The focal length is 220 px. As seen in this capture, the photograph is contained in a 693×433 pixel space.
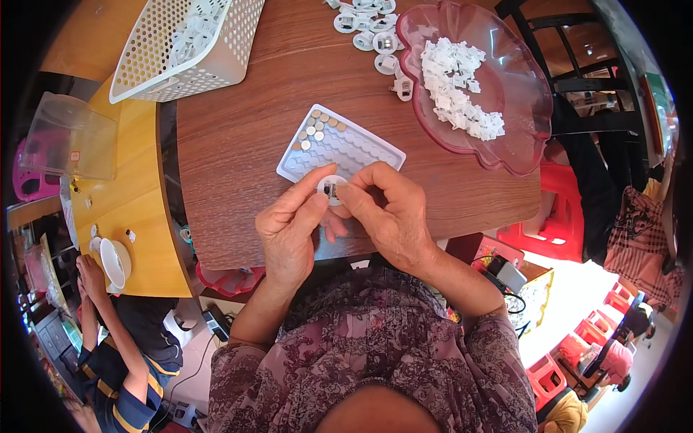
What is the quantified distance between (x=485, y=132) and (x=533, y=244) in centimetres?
69.9

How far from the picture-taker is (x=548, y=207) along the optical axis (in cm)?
88.6

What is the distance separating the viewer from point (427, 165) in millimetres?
272

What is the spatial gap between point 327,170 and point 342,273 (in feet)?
0.78

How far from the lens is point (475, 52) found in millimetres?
231

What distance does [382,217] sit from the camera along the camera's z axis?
190 mm

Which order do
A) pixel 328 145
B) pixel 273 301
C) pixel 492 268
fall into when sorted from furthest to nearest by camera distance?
pixel 492 268
pixel 328 145
pixel 273 301

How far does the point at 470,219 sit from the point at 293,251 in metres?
0.25

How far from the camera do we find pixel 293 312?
1.206ft

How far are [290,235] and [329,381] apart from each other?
14.9cm

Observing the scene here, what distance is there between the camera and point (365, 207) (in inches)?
7.65

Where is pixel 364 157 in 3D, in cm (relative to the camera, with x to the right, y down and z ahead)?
(1.6, -6.8, 26.2)

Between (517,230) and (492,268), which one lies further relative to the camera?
(517,230)

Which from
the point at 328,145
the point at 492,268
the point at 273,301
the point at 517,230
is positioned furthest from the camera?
the point at 517,230

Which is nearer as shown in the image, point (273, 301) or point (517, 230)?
point (273, 301)

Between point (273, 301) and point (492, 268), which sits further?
point (492, 268)

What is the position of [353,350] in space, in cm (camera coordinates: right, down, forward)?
(0.2, 15.4, 21.6)

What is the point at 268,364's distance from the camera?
194 mm

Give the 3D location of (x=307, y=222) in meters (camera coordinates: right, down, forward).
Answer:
(-0.039, 0.008, 0.196)

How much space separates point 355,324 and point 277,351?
0.10 meters

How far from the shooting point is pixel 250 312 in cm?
25.2

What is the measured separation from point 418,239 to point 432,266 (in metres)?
0.04

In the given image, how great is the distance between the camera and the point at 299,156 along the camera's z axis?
25.9cm
